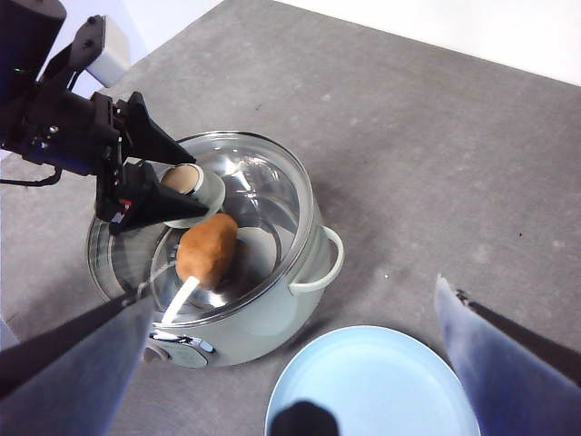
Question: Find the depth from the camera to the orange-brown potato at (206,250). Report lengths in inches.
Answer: The depth is 17.1in.

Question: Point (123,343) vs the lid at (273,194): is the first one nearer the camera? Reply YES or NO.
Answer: YES.

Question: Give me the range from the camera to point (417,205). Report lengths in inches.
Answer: It's 21.5in away.

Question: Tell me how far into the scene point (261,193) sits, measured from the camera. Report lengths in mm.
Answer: 502mm from the camera.

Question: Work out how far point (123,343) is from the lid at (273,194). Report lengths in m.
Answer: Straight line: 0.386m.

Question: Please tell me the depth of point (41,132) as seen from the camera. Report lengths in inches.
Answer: It's 11.3in away.

